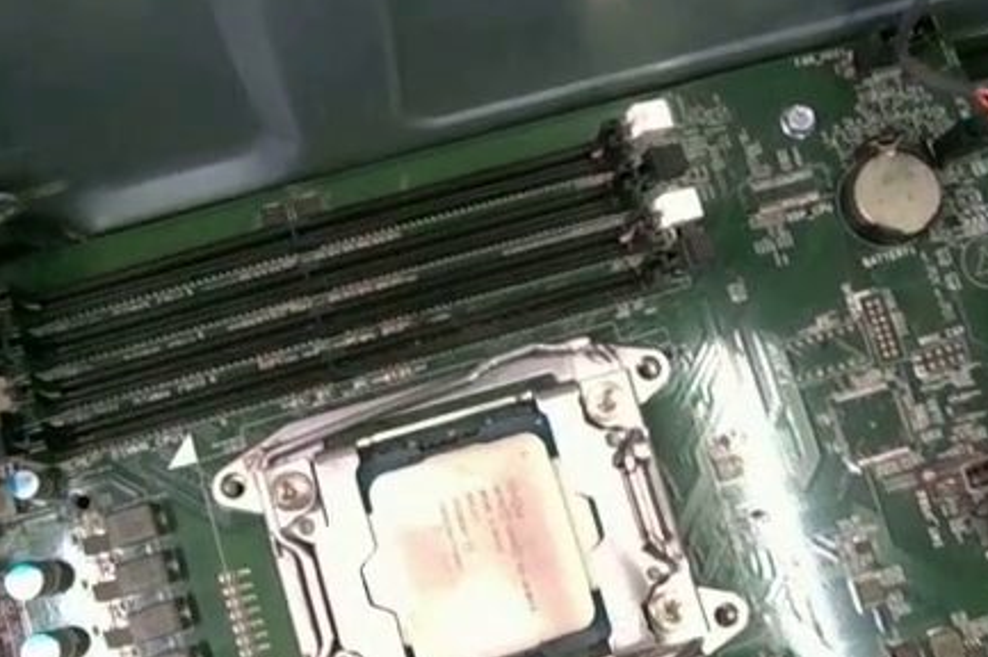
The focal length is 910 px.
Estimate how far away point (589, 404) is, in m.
0.194
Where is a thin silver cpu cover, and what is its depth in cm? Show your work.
Pixel: (478, 548)
Edge pixels: (294, 614), (665, 496)
Size in the image = sqrt((665 - 294)**2 + (614 - 496)**2) = 389 px
Physical size ~ 8.2 cm
Depth = focal length * physical size / size in the image = 910 * 8.2 / 389 = 19.2 cm
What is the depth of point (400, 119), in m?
0.194
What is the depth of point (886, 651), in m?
0.196
